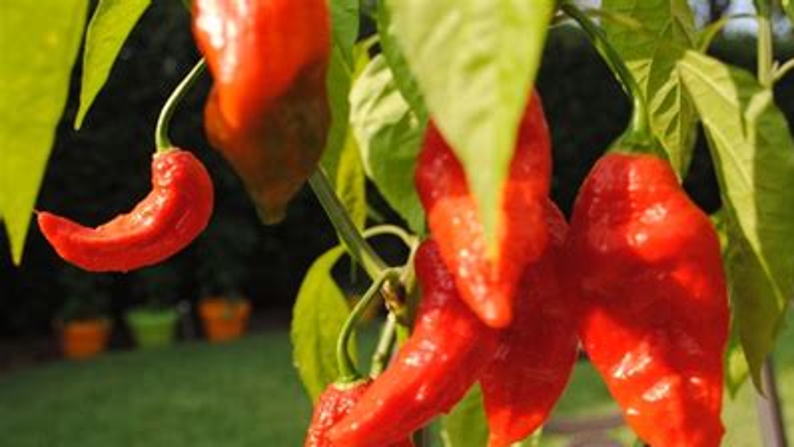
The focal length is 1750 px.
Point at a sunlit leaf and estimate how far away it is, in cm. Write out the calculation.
Pixel: (751, 196)
Opposite edges: (731, 68), (759, 384)
Apparent size = √((759 − 731)² + (384 − 68)²) = 317 px
Real size ≈ 6.9 cm
Distance from the camera = focal length × real size / apparent size = 1750 × 6.9 / 317 = 38.1 cm
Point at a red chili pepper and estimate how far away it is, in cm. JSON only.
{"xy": [653, 306], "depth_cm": 35.2}
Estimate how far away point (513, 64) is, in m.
0.284
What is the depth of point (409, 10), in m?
0.292
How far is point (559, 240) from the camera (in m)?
0.358
